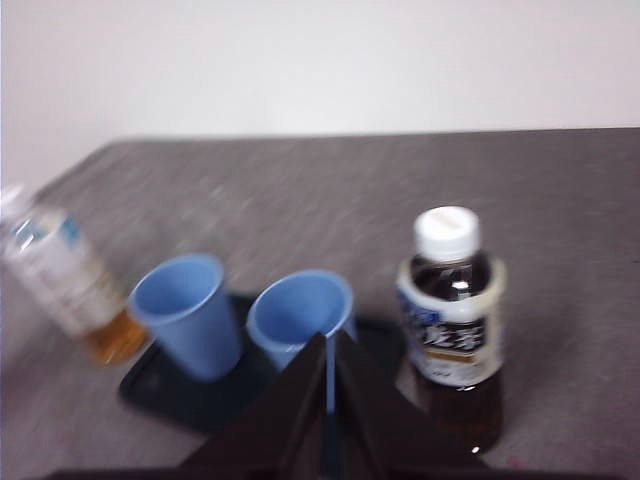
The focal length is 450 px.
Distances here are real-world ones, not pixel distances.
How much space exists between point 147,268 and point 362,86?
43.9 centimetres

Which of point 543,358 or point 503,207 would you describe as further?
point 503,207

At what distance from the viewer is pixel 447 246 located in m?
0.23

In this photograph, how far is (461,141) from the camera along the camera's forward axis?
712 mm

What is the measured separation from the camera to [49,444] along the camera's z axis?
433 mm

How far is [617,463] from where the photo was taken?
323mm

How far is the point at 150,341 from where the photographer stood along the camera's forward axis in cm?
50.9

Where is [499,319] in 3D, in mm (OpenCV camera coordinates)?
(95, 45, 251)

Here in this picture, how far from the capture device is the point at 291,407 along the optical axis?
83 millimetres

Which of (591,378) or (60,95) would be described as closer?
(591,378)

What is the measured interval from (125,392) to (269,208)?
0.32 metres

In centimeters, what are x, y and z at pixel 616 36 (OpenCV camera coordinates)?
(36.8, -25.8, 57.4)

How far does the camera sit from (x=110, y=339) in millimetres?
475

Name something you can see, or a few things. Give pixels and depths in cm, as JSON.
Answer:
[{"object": "tea bottle", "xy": [452, 320], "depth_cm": 24.2}]

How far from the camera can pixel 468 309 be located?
238mm

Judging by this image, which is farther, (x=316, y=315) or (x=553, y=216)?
(x=553, y=216)

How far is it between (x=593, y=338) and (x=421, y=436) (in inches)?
15.77

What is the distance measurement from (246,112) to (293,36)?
0.19 meters
